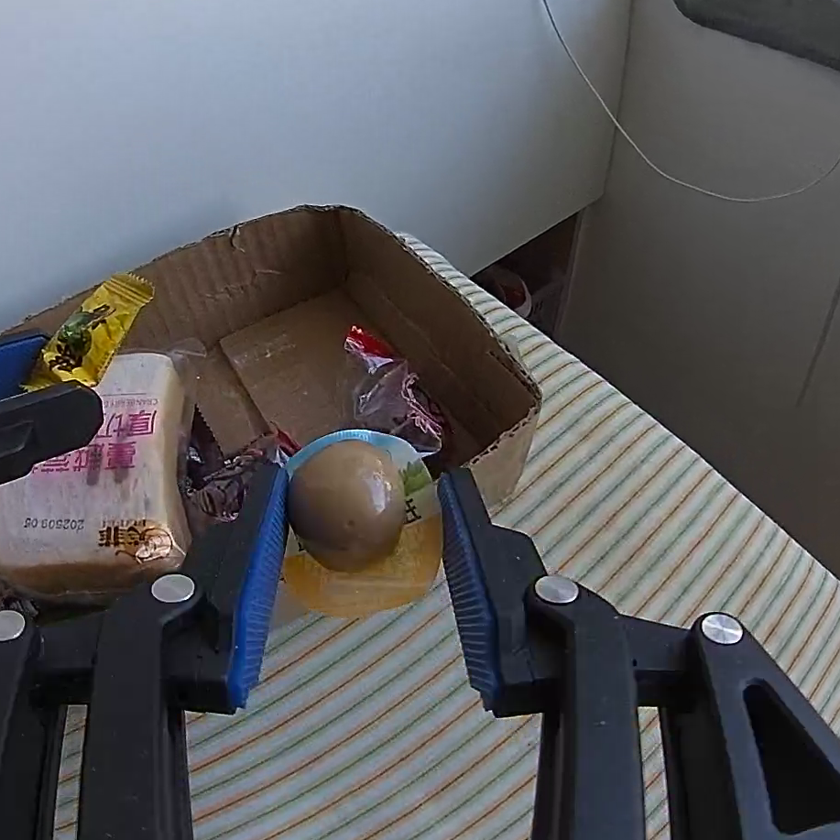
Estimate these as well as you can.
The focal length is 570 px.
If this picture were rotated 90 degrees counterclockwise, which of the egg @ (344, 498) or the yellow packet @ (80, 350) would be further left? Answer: the yellow packet
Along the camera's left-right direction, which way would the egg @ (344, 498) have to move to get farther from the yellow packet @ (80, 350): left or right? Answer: right
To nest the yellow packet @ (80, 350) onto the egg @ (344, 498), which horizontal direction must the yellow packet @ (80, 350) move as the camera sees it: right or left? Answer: right
